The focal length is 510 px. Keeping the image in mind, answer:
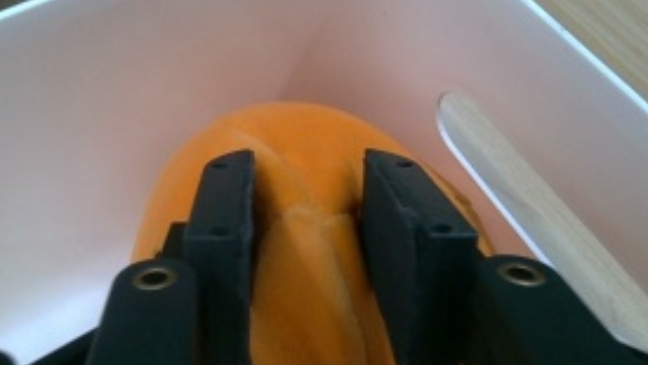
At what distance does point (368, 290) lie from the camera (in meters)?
0.096

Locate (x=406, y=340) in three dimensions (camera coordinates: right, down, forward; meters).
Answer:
(0.012, 0.024, 0.083)

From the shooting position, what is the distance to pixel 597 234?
0.130 meters

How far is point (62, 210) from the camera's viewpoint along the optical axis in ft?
0.580

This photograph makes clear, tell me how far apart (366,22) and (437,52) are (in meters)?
0.025

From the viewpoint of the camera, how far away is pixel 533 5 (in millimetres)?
115

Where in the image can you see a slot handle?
(547, 215)

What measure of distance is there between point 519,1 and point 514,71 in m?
0.017

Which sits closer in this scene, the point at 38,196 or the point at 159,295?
the point at 159,295

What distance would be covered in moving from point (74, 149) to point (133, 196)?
39 millimetres

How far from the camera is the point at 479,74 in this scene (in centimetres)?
13.6

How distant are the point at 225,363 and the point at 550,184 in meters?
0.096

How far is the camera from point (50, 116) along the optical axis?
0.461ft

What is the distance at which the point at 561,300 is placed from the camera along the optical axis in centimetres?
7.0

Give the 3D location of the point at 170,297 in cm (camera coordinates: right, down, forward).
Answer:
(-2.0, 1.5, 6.5)

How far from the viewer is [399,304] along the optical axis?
0.085 m

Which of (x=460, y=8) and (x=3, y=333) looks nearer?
(x=460, y=8)

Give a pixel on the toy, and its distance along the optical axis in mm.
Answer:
(321, 227), 96 mm
